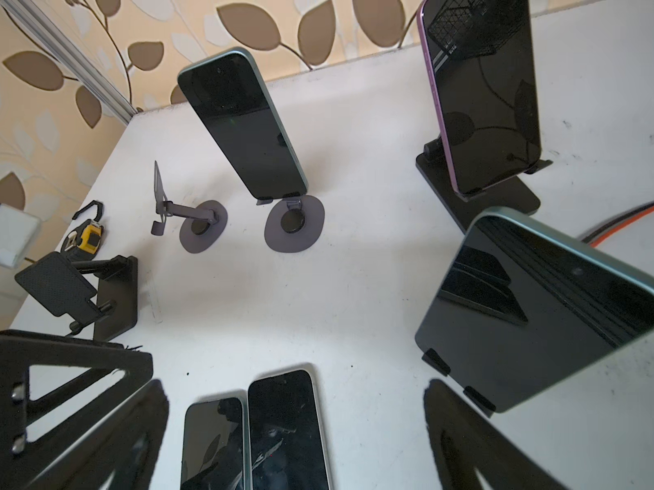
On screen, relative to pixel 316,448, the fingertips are higher.
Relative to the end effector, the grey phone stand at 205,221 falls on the left.
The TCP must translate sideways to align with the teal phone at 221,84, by 56 mm left.
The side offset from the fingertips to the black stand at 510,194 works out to 215 mm right.
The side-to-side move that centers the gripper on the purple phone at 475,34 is 131 mm right.
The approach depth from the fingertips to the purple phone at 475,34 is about 173 mm.
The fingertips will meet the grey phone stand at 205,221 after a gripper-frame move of 132 mm left, 79 mm down and 320 mm forward.
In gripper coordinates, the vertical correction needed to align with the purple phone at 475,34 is 120 mm up.
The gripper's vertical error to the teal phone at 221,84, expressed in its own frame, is 91 mm up.
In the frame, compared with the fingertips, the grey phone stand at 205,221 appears higher.
